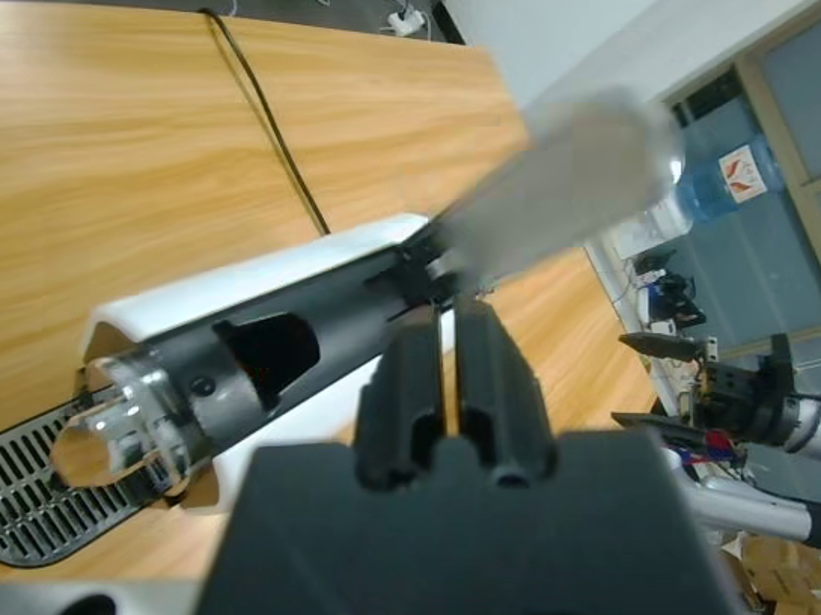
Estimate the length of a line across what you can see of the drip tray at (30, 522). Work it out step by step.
Actual span ≈ 8.3 cm
Opposite edges: (19, 425), (91, 540)
Span in pixels = √((91 − 19)² + (540 − 425)²) = 136 px
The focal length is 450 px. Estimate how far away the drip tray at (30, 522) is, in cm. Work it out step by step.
Distance from the camera = focal length × actual span / span in pixels = 450 × 8.3 / 136 = 27.5 cm
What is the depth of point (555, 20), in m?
2.068
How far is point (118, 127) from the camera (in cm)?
37.7
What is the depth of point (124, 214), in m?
0.363
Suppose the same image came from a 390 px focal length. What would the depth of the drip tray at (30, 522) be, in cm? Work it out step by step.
Distance from the camera = focal length × actual span / span in pixels = 390 × 8.3 / 136 = 23.8 cm
